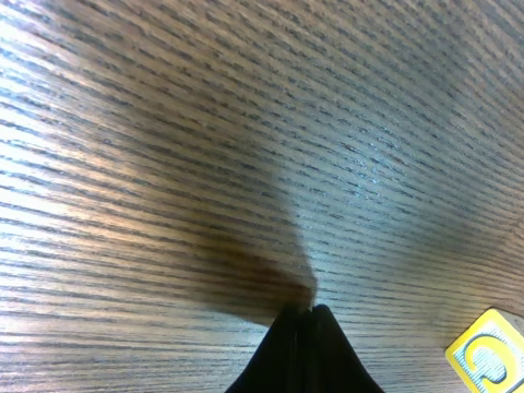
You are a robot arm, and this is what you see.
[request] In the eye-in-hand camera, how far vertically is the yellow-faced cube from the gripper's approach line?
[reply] Down: 38 millimeters.
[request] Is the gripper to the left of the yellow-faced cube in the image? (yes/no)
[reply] Yes.
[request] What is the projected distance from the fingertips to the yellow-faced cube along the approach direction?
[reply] 20 millimeters.
